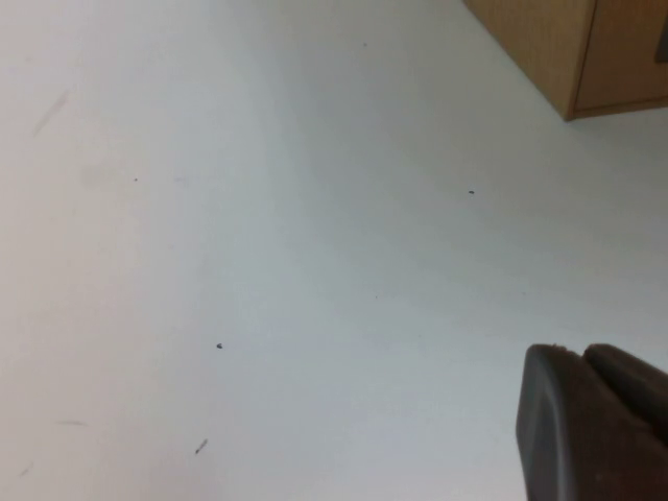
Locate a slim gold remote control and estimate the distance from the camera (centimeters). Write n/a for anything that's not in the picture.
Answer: n/a
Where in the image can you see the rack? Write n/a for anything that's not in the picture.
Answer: n/a
